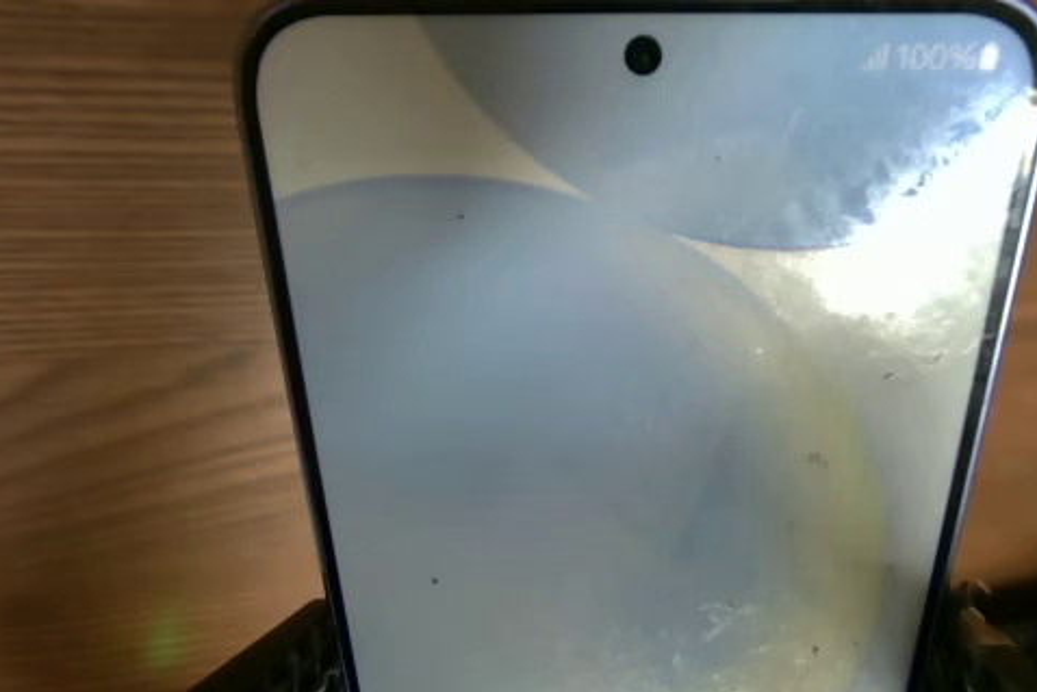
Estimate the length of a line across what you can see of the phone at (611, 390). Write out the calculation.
Physical size ≈ 7.8 cm
Endpoints: (289, 390), (988, 390)
Apparent size = 988 − 289 = 699 px
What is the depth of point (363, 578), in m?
0.087
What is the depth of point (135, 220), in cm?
18.1
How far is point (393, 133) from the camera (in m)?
0.068
